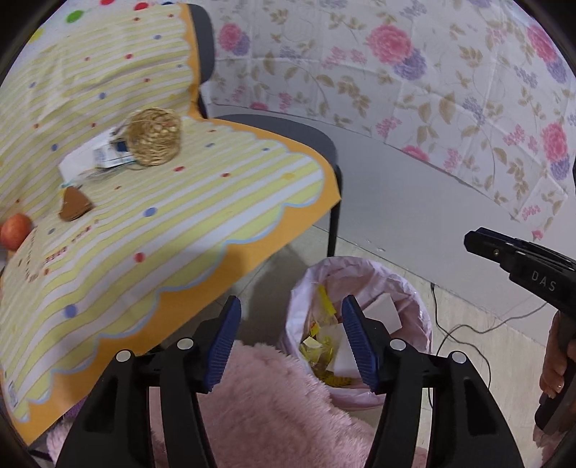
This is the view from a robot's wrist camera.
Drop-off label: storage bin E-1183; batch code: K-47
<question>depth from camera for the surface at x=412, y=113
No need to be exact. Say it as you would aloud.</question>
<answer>forty-one centimetres</answer>
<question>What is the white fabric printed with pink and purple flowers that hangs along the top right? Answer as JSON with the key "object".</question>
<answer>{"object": "curtain"}</answer>
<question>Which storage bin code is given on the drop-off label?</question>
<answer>The storage bin code on the label is E-1183.</answer>
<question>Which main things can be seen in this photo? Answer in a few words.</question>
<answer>Table with striped cloth, lined bin, floral curtain, cable, fluffy pink fabric, black gripper</answer>
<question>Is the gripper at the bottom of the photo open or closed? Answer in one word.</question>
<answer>Open</answer>
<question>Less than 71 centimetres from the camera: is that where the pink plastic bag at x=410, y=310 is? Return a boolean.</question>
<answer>true</answer>
